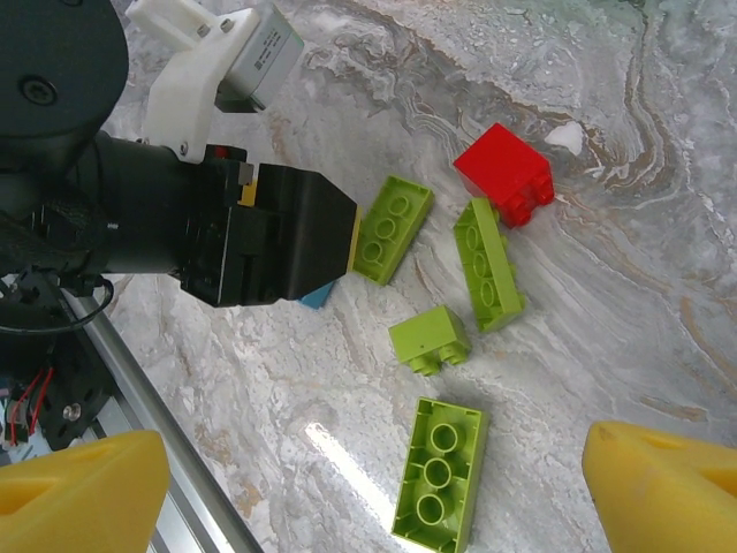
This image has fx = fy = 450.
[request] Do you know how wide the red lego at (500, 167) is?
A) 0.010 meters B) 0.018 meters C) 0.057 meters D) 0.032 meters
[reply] D
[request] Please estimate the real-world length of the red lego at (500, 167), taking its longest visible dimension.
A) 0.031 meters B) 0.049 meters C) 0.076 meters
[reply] B
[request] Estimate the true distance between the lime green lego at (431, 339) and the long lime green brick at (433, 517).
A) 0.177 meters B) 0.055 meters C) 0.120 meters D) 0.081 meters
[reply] D
